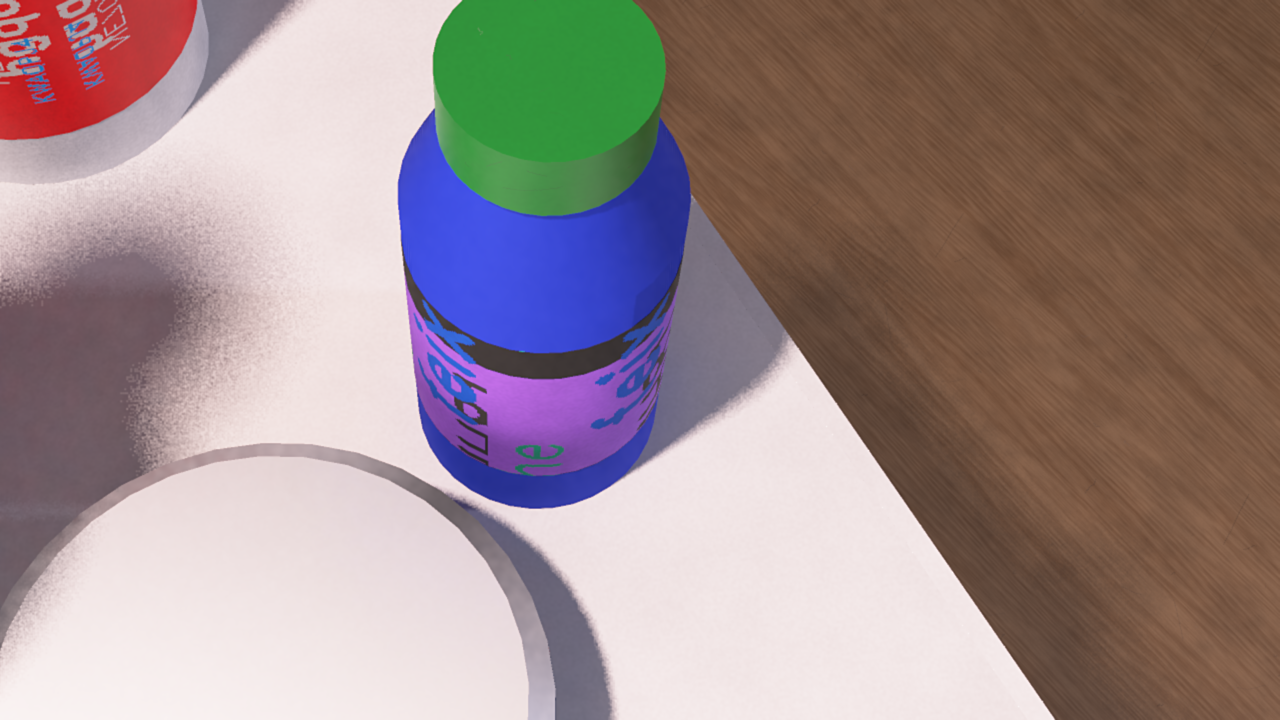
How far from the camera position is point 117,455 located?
0.318 meters

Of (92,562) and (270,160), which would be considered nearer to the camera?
(92,562)

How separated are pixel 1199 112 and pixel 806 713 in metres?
1.797

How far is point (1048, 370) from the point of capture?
1.827 m

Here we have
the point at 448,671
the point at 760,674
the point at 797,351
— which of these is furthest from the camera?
the point at 797,351

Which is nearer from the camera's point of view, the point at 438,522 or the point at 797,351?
the point at 438,522

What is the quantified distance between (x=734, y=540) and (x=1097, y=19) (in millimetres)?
1820

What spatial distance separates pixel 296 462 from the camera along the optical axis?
0.924ft

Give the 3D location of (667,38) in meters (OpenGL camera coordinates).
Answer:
(0.029, 0.344, -1.976)

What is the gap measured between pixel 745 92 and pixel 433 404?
5.522ft

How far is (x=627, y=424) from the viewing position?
0.301m

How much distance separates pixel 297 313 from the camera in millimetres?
332

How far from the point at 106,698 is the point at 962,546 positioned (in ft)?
5.012

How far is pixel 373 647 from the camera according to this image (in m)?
0.269

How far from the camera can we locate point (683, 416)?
328 mm

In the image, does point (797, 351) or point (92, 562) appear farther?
point (797, 351)

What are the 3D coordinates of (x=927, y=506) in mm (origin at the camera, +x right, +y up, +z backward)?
(273, -139, -1753)

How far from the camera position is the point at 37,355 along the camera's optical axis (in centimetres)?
32.5

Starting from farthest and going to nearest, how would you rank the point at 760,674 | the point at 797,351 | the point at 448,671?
the point at 797,351
the point at 760,674
the point at 448,671

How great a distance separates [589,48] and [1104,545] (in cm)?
158.8

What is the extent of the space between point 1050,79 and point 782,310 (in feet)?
1.373

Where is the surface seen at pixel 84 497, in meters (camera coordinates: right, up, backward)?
(-0.095, -0.023, -0.314)

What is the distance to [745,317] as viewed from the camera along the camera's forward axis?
33.8cm
